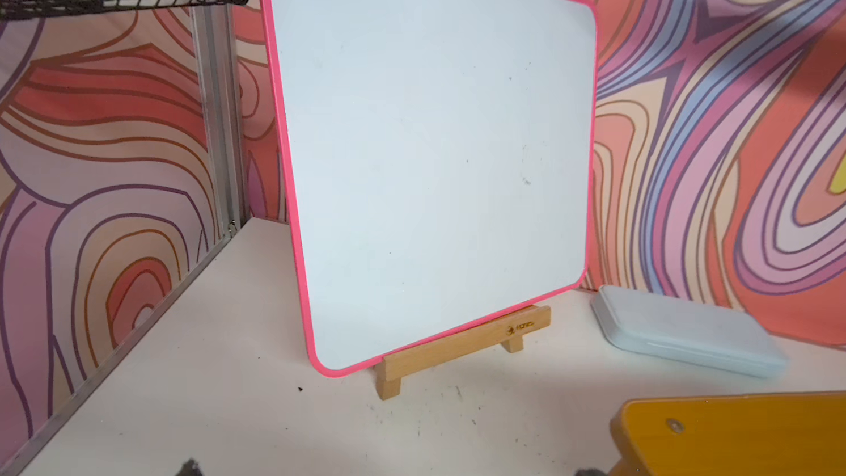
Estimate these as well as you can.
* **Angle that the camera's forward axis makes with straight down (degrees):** 59°
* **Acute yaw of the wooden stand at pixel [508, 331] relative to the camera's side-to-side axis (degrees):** 29°
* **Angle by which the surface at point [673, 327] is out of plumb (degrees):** 89°
